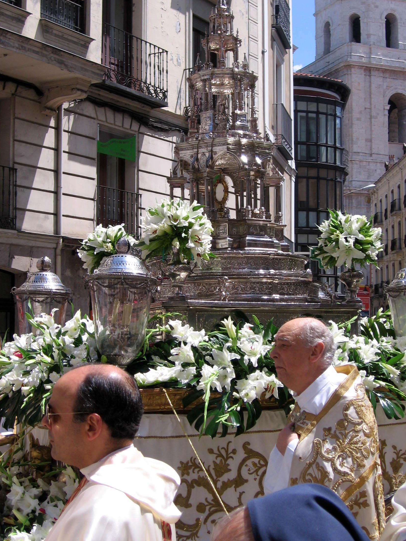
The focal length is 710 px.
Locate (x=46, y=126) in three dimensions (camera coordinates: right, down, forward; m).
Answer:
(-2.66, -2.46, 12.02)

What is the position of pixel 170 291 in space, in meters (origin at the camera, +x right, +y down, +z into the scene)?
(-0.28, 0.18, 6.01)

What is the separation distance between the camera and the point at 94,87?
1272 centimetres

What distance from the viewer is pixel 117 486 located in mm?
2039

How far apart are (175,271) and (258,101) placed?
12368 mm

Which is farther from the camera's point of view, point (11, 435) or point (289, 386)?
point (11, 435)

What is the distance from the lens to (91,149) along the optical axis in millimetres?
12868

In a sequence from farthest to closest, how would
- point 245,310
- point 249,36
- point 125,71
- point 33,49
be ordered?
point 249,36 → point 125,71 → point 33,49 → point 245,310

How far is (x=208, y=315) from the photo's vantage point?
5.19 meters

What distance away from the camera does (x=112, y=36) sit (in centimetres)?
1363

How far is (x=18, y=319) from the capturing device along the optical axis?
18.9ft

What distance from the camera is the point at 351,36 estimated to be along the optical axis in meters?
52.2

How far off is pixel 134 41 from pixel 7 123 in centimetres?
371

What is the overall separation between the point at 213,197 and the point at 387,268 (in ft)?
131

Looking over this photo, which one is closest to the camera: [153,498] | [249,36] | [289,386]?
[153,498]

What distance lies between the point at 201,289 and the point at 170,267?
0.60 m

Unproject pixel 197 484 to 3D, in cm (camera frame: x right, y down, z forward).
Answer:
(-3, 123, 405)

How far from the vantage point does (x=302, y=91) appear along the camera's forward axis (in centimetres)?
3391

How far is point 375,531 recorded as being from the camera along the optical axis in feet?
9.58

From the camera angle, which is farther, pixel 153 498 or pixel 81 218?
pixel 81 218

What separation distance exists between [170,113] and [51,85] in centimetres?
320

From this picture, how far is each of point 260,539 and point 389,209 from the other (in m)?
44.9

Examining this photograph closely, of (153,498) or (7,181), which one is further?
(7,181)
